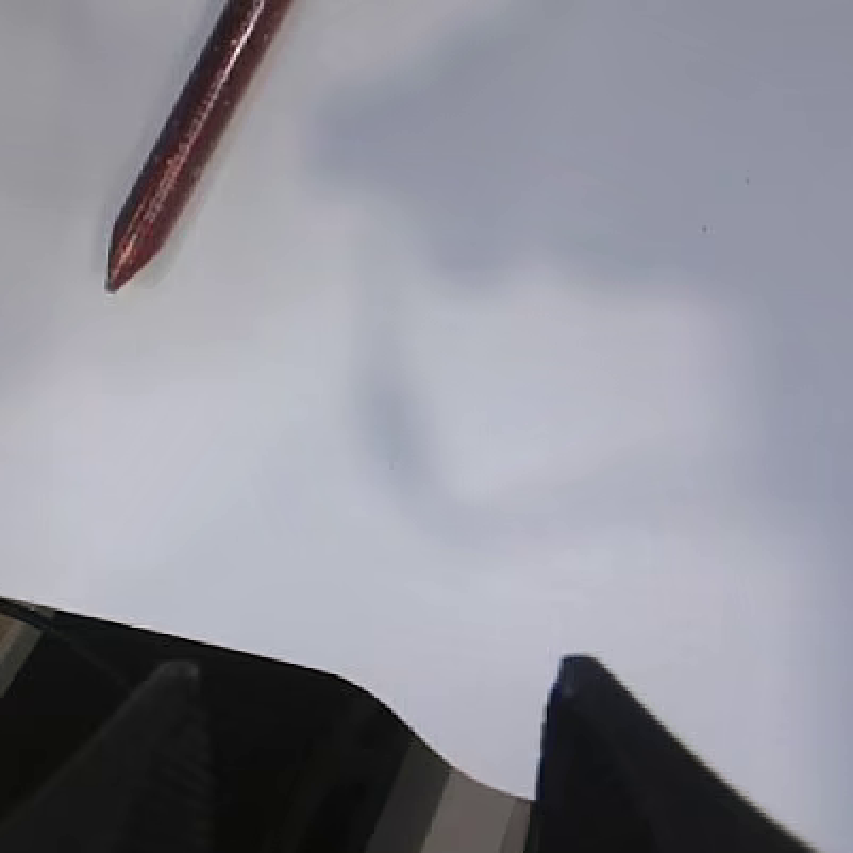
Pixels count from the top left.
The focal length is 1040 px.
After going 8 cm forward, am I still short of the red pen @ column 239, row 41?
Yes.
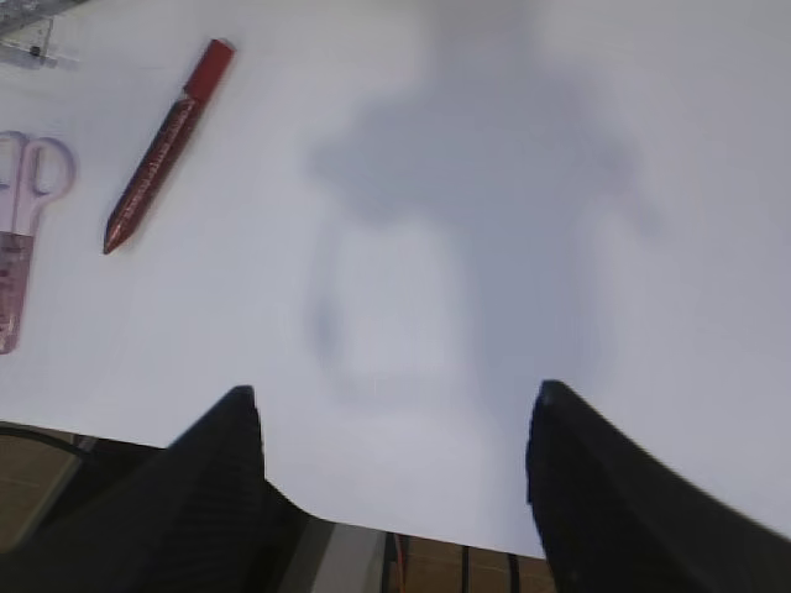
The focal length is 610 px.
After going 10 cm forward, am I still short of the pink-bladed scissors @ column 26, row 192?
Yes.
